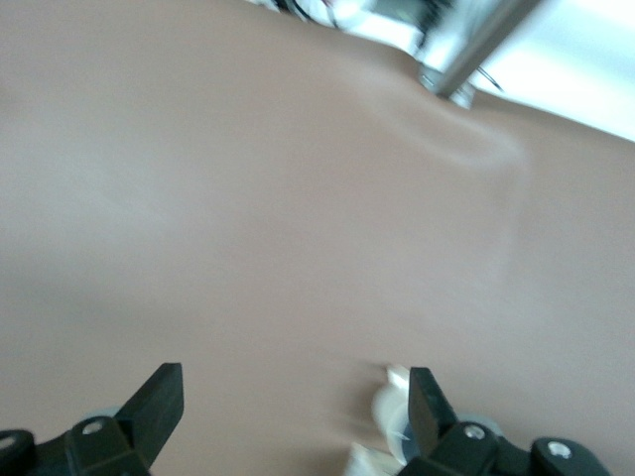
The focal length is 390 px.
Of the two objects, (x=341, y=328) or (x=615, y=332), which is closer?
(x=341, y=328)

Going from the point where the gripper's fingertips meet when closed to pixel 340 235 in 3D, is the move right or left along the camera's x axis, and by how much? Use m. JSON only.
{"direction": "right", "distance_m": 0.040}

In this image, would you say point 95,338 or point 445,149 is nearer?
point 95,338

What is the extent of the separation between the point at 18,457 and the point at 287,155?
0.508 m

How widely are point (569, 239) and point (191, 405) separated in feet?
2.021

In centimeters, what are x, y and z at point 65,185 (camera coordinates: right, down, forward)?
(-35.8, -7.9, 53.6)

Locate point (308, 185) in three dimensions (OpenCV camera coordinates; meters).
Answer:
(-0.018, -0.083, 0.567)

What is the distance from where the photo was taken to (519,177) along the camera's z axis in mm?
599

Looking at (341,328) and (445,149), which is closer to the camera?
(341,328)

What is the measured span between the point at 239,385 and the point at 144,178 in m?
0.322

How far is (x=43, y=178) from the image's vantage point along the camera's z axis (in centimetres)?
53.4

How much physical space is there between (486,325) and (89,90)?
0.676 metres

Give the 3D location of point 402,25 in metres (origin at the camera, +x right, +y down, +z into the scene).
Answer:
(0.121, -0.322, 0.565)

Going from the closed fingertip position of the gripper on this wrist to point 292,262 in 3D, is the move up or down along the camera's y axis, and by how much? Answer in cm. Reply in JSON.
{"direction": "up", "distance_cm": 3.3}

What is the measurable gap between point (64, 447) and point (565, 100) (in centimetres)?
72.2

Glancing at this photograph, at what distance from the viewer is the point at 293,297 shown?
1.811 feet

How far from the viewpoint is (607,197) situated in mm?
611

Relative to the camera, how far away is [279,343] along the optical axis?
0.545m

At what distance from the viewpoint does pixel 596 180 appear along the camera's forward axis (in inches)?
24.05

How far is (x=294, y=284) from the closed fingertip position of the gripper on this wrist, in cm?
39.0

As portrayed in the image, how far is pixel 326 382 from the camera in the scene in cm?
54.7

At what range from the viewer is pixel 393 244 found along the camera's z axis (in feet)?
1.875

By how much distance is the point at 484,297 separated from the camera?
1.896ft

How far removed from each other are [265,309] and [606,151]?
598mm

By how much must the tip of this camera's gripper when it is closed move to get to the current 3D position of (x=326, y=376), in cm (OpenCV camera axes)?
(1.9, 12.9, 38.3)
